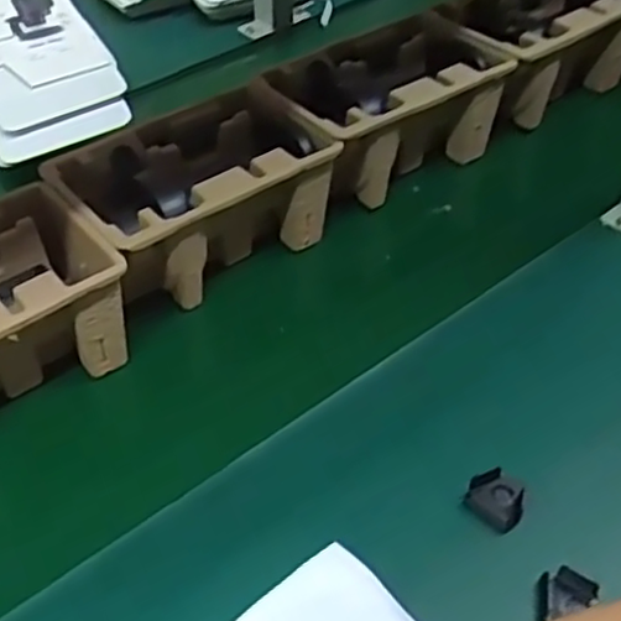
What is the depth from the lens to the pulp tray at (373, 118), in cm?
80.8
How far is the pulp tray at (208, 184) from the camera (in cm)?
72.2
